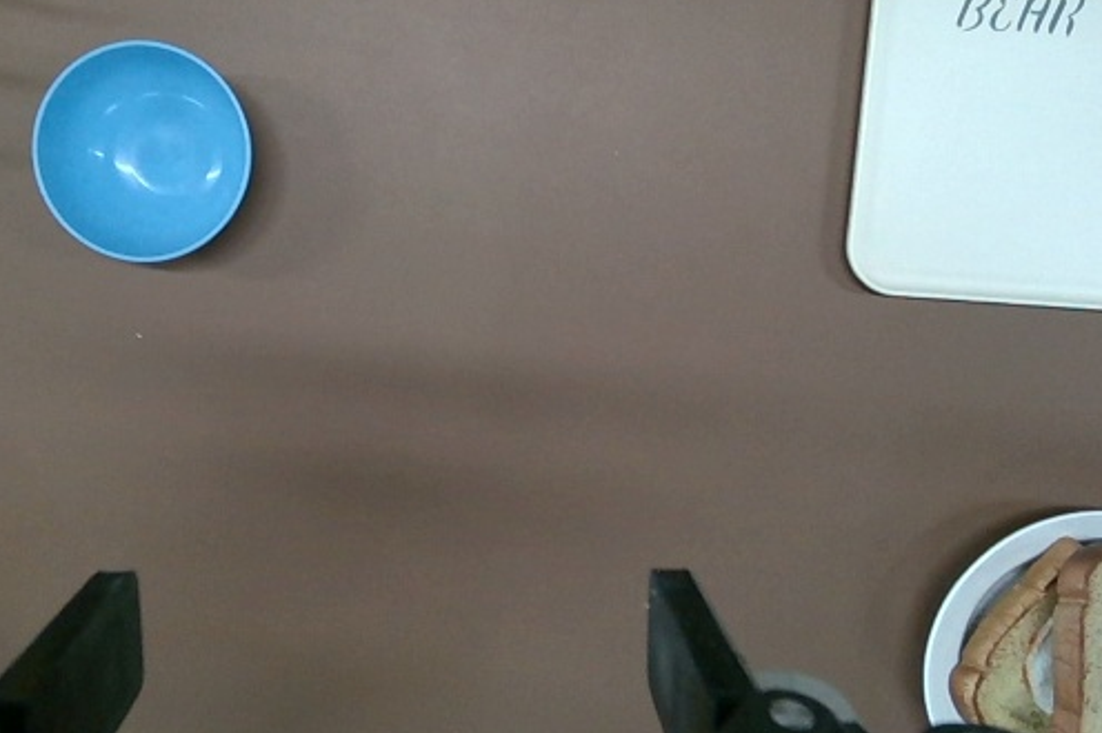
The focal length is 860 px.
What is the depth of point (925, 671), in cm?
56.7
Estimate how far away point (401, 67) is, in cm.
56.8
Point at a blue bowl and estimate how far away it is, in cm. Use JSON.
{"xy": [141, 129], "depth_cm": 55.4}
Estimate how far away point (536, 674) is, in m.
0.595
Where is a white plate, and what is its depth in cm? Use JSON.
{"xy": [1005, 154], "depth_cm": 56.9}
